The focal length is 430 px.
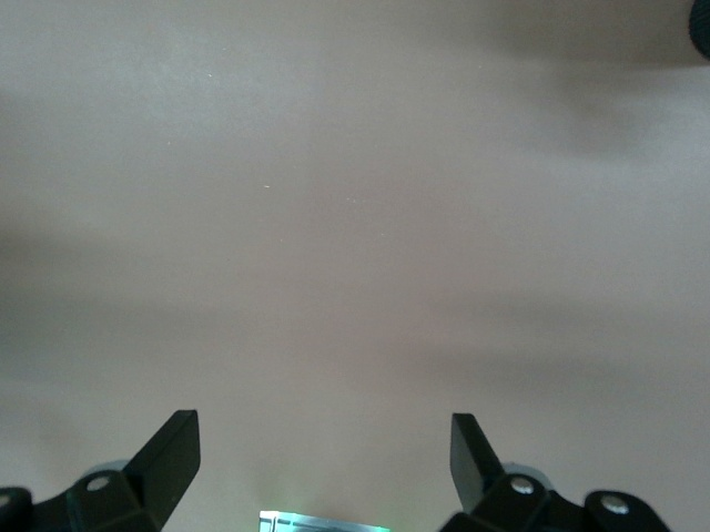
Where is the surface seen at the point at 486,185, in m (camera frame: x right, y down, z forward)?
(0.156, -0.100, 0.520)

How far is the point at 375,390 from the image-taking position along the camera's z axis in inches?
23.06

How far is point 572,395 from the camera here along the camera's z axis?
22.52 inches

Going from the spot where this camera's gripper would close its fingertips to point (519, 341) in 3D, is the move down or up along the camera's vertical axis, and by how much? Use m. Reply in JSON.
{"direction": "down", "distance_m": 0.037}

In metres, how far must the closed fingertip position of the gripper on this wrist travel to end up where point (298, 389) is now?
0.446

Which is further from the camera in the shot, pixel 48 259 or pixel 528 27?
pixel 48 259

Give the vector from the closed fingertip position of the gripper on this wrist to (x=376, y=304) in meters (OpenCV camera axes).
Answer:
(0.035, -0.012, 0.395)

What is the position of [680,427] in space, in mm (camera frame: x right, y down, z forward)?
(436, 216, 574)

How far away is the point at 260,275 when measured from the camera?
558mm

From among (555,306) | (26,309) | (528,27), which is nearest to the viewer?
(528,27)

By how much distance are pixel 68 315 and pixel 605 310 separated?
0.716 meters

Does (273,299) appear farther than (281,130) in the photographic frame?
Yes

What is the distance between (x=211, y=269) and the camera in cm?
56.0

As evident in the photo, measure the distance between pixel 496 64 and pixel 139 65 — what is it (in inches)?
16.62

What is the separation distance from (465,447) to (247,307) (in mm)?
475

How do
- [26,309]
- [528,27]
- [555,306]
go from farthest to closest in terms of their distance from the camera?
[26,309]
[555,306]
[528,27]

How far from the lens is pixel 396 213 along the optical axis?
1.746 feet

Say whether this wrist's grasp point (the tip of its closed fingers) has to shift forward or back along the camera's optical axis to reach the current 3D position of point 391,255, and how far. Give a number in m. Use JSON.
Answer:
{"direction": "forward", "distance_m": 0.380}

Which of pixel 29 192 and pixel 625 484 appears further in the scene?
pixel 625 484

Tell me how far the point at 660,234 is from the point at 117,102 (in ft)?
2.248

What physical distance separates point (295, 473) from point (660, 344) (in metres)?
0.528

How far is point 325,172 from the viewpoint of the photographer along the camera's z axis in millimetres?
526

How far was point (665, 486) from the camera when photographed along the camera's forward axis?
59.4cm

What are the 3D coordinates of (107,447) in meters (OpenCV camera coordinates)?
(-0.370, 0.265, 0.627)

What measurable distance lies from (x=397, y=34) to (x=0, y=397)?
73.7 centimetres

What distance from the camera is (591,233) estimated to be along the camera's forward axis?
1.724ft

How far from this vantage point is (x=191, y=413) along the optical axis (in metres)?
0.152
